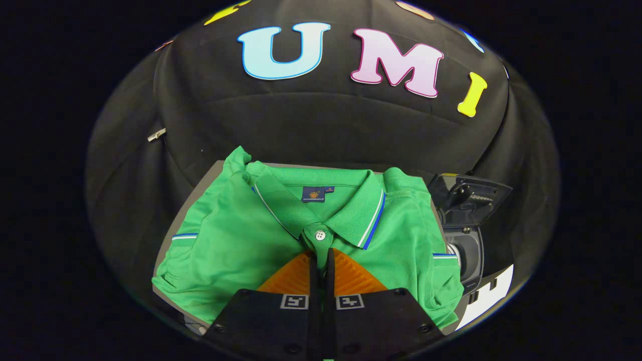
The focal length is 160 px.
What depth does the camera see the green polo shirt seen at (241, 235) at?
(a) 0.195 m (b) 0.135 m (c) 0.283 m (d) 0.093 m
(b)

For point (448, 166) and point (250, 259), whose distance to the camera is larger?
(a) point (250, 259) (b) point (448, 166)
(b)

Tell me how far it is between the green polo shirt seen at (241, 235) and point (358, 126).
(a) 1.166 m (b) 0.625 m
(b)

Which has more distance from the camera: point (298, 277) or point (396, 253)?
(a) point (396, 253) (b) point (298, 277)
(a)

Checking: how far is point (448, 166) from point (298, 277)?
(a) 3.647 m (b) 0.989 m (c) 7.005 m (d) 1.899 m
(b)

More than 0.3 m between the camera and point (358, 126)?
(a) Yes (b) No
(a)

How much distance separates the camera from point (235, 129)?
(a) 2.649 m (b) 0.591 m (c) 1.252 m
(b)

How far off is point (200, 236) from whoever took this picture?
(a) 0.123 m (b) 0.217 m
(a)

